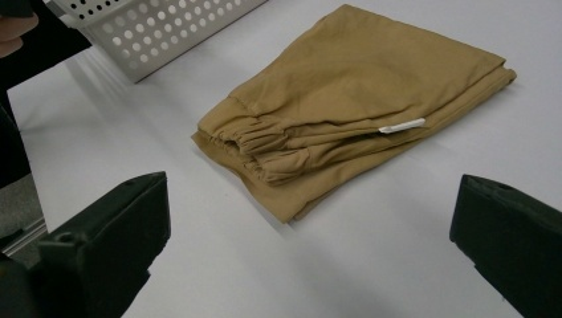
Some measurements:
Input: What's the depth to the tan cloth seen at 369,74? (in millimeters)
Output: Around 244 mm.
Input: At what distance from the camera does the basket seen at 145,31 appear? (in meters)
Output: Around 0.335 m.
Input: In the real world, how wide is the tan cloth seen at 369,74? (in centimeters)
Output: Around 21.4 cm.
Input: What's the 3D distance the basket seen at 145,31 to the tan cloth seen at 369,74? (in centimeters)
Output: Around 26.3 cm.
